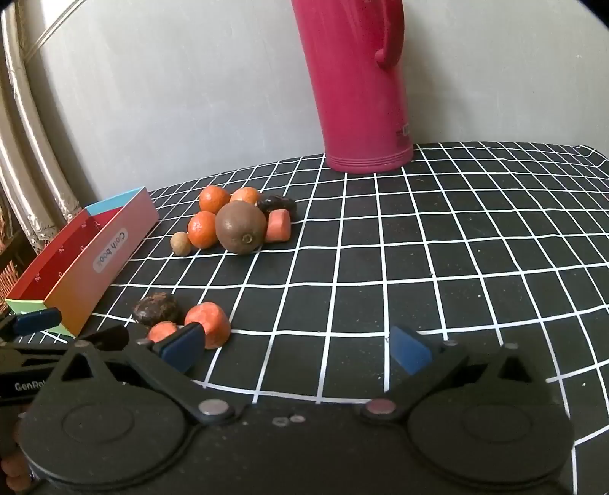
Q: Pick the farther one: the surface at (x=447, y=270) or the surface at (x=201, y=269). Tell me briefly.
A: The surface at (x=201, y=269), it's more distant.
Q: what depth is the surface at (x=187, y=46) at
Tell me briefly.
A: Depth: 14.9 inches.
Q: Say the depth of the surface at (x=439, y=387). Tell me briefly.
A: 2.5 inches, roughly.
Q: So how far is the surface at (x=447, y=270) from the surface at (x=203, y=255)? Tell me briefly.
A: That's roughly 9.5 inches.
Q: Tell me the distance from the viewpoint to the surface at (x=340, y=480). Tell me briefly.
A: 1.4 inches or so.
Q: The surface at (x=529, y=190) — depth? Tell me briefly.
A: Estimated at 9.9 inches.
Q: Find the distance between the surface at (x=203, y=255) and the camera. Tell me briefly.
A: About 11.7 inches.
